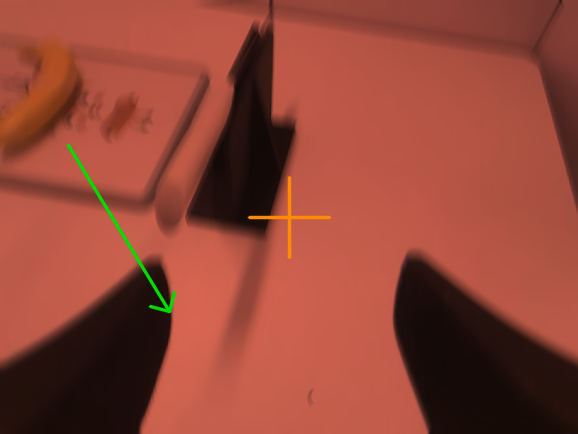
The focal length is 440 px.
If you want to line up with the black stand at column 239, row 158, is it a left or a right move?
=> left
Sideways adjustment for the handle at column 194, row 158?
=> left by 53 mm
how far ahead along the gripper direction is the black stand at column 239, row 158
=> ~263 mm
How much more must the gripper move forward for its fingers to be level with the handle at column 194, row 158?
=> ~157 mm
